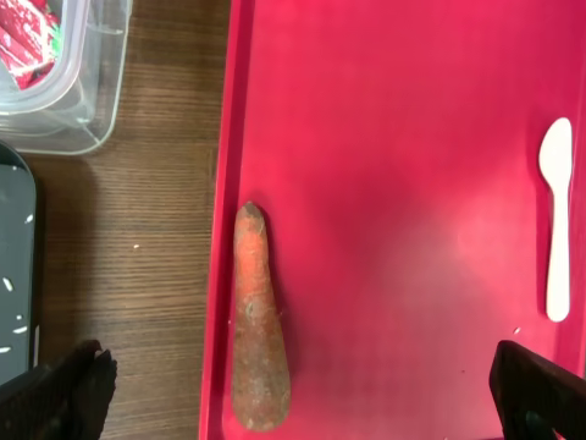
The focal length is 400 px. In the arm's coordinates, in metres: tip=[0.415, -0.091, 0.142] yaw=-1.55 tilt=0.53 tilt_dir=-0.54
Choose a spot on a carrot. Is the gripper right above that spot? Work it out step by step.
Carrot: pixel (259, 364)
Going straight down, the gripper lands at: (225, 274)
Offset right in the picture ≈ 0.015 m
Offset up in the picture ≈ -0.045 m
Picture right, in the arm's axes = (cos(yaw), sin(yaw)) = (cos(-1.55), sin(-1.55)) = (0.021, -1.000)
Picture up, in the arm's axes = (-sin(yaw), cos(yaw)) = (1.000, 0.021)
Move = offset right · picture right + offset up · picture up = 0.015 · (0.021, -1.000) + (-0.045) · (1.000, 0.021) = (-0.045, -0.016) m
Goal = tip + move = (0.415, -0.091) + (-0.045, -0.016) = (0.370, -0.107) m
Distance to move = √((-0.045)² + (-0.016)²) = 0.048 m
Lined up (within 0.02 m)? 0.048 ≥ 0.02, so no
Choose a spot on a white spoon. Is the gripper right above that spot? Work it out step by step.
White spoon: pixel (558, 142)
Going straight down, the gripper lands at: (225, 274)
Offset right in the picture ≈ 0.249 m
Offset up in the picture ≈ 0.095 m
Picture right, in the arm's axes = (cos(yaw), sin(yaw)) = (cos(-1.55), sin(-1.55)) = (0.021, -1.000)
Picture up, in the arm's axes = (-sin(yaw), cos(yaw)) = (1.000, 0.021)
Move = offset right · picture right + offset up · picture up = 0.249 · (0.021, -1.000) + 0.095 · (1.000, 0.021) = (0.100, -0.247) m
Goal = tip + move = (0.415, -0.091) + (0.100, -0.247) = (0.515, -0.338) m
Distance to move = √(0.100² + (-0.247)²) = 0.266 m
Lined up (within 0.02 m)? 0.266 ≥ 0.02, so no
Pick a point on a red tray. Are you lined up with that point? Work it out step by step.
Red tray: pixel (394, 102)
Going straight down, the gripper lands at: (225, 274)
Offset right in the picture ≈ 0.111 m
Offset up in the picture ≈ 0.114 m
Picture right, in the arm's axes = (cos(yaw), sin(yaw)) = (cos(-1.55), sin(-1.55)) = (0.021, -1.000)
Picture up, in the arm's axes = (-sin(yaw), cos(yaw)) = (1.000, 0.021)
Move = offset right · picture right + offset up · picture up = 0.111 · (0.021, -1.000) + 0.114 · (1.000, 0.021) = (0.116, -0.109) m
Goal = tip + move = (0.415, -0.091) + (0.116, -0.109) = (0.531, -0.200) m
Distance to move = √(0.116² + (-0.109)²) = 0.159 m
Lined up (within 0.02 m)? 0.159 ≥ 0.02, so no
